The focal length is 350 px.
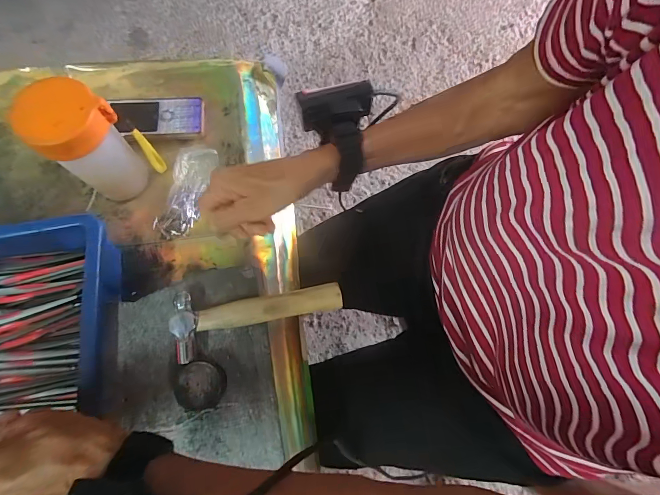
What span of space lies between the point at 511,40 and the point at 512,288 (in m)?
1.285

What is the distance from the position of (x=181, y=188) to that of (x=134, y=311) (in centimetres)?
16.0

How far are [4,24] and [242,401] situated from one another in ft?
5.053

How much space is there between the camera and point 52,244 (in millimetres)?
346

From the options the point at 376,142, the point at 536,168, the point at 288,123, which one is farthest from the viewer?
the point at 288,123

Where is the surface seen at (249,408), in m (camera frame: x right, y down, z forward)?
(-0.070, 0.138, 0.299)

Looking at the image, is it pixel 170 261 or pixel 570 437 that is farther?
pixel 170 261

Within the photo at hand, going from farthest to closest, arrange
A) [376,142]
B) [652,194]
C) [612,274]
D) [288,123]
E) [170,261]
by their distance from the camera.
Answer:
[288,123], [170,261], [376,142], [612,274], [652,194]

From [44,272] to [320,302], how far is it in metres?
0.274

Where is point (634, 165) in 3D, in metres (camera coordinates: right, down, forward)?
(0.150, -0.041, 0.176)

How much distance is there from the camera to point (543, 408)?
23.3 cm

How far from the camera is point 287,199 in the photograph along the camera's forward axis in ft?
1.000

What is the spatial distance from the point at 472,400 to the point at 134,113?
52.3cm

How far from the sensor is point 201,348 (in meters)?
0.305

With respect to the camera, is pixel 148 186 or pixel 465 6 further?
pixel 465 6

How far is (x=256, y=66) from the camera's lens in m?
0.482

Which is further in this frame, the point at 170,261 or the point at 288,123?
the point at 288,123

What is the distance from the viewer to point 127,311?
0.317 meters

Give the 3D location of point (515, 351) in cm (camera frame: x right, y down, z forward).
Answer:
(13.6, 7.6, 26.3)

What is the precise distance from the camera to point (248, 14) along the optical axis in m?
1.192

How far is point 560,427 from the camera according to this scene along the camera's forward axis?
0.216 m

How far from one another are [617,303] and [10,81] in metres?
0.647

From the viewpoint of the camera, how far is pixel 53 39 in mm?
1109
